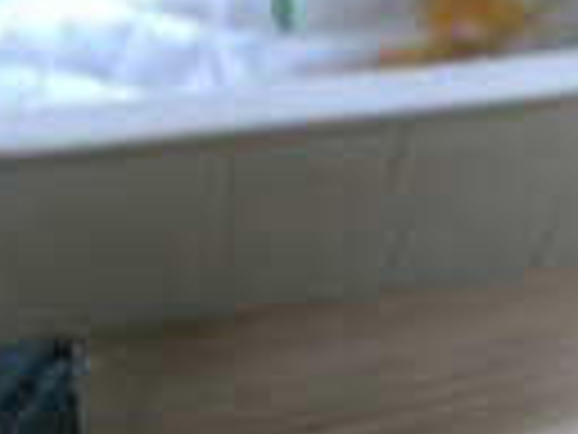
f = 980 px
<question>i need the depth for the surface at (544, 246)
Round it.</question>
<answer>Close to 15 cm.</answer>
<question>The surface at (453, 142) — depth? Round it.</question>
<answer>I'd say 12 cm.</answer>
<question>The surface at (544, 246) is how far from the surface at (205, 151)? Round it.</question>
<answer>Around 6 cm.</answer>
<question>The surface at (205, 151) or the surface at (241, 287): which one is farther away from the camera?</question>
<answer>The surface at (241, 287), I'd say.</answer>
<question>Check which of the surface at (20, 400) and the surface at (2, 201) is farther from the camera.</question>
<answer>It would be the surface at (2, 201).</answer>
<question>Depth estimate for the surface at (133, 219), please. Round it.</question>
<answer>The depth is 12 cm.</answer>
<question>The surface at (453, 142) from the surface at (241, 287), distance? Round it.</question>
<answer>My estimate is 4 cm.</answer>
